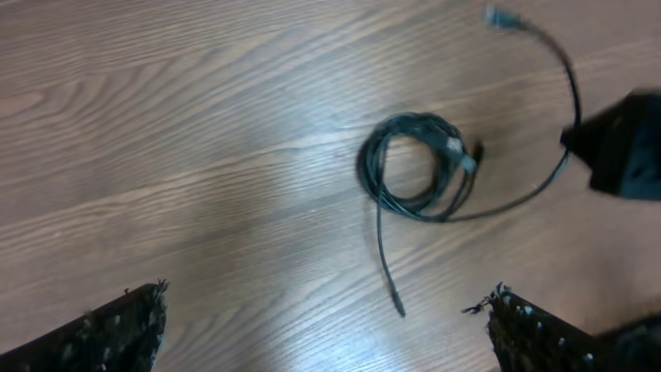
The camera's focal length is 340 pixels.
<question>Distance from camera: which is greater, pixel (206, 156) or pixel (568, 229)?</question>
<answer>pixel (568, 229)</answer>
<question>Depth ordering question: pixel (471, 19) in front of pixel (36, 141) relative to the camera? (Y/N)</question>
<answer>N</answer>
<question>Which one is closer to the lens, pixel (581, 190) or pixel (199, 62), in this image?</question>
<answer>pixel (199, 62)</answer>
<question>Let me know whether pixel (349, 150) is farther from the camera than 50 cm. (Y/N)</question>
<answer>N</answer>
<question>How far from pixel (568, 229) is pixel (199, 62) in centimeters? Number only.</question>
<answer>50.3</answer>
